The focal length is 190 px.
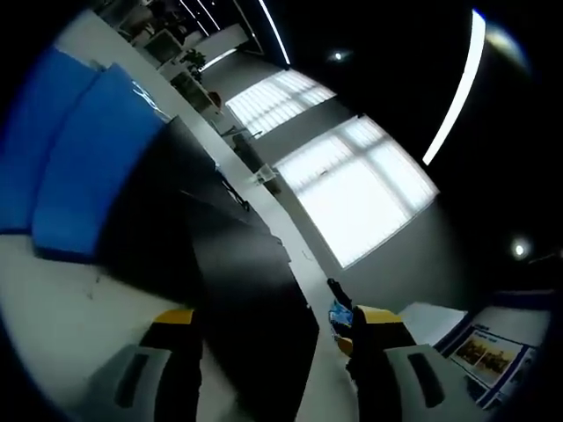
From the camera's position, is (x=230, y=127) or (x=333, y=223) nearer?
(x=333, y=223)

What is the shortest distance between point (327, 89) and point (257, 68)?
2.827m

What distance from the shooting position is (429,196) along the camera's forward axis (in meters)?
1.870

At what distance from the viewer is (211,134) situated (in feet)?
2.063

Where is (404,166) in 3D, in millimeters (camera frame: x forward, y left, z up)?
(2092, -1749, 798)

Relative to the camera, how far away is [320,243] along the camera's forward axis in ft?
7.324

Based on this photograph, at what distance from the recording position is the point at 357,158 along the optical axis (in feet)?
7.750

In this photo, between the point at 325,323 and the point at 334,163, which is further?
the point at 334,163

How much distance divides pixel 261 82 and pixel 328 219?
3.990 m

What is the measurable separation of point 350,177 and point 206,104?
8.419 ft

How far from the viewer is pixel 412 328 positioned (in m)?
0.876

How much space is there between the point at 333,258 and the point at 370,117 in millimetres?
2390

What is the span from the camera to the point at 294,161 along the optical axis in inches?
106.03

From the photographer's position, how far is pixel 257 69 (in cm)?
410.6

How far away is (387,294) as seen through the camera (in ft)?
5.829

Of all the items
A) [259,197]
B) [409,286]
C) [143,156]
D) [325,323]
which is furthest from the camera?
[409,286]

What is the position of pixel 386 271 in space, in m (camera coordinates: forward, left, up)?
(1.859, -1.247, -0.557)

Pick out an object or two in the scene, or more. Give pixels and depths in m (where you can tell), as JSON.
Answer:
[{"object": "black folder", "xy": [237, 281]}, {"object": "blue folder", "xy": [79, 149]}, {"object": "tabletop", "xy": [53, 299]}, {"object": "small blue packet", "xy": [339, 312], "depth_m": 0.571}]
